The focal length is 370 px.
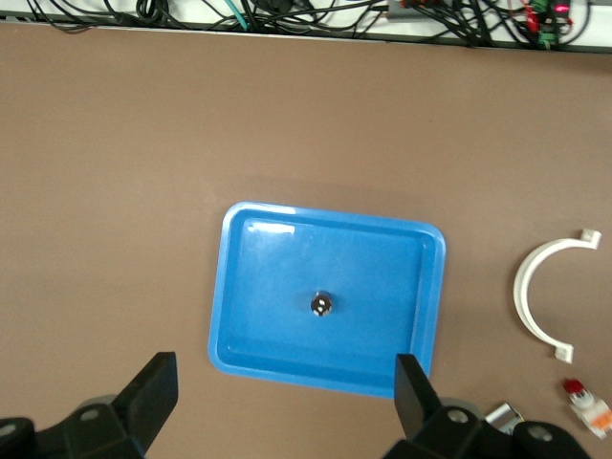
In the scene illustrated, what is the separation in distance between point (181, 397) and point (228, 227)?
11.35 inches

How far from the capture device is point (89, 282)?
0.60 m

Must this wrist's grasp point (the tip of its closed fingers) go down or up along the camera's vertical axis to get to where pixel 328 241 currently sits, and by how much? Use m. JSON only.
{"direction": "up", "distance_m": 0.050}

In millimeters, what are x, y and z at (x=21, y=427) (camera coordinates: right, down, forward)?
(-76, 51, 98)

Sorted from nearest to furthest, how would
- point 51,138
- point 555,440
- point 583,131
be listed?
1. point 555,440
2. point 583,131
3. point 51,138

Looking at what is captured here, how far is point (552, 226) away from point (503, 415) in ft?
0.97

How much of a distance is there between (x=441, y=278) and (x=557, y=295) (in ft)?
0.62

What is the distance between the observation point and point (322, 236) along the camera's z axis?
1.904 feet

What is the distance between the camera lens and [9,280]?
60.7cm

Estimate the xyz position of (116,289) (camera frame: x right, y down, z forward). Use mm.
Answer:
(-313, 90, 598)

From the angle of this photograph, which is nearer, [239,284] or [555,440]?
[555,440]

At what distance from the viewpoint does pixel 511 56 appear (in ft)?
1.85

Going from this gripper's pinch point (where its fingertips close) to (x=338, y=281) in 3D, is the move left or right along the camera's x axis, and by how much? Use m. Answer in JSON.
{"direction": "right", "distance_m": 0.056}

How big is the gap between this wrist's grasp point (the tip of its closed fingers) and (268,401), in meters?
0.47

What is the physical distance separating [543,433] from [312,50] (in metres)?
0.59

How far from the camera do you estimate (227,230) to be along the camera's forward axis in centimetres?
56.4

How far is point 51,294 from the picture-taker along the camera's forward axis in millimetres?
604

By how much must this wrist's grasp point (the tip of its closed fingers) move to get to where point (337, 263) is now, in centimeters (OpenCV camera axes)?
(5.4, -1.6, 41.5)

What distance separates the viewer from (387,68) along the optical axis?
57.2 cm

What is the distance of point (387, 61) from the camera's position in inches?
22.53

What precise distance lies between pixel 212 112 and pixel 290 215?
0.21 m

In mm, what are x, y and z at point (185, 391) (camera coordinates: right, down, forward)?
(-200, 255, 594)

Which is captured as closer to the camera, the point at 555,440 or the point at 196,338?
the point at 555,440

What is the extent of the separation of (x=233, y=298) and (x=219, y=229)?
112mm

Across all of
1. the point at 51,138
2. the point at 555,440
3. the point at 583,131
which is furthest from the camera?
the point at 51,138

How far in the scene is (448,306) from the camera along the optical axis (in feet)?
1.88
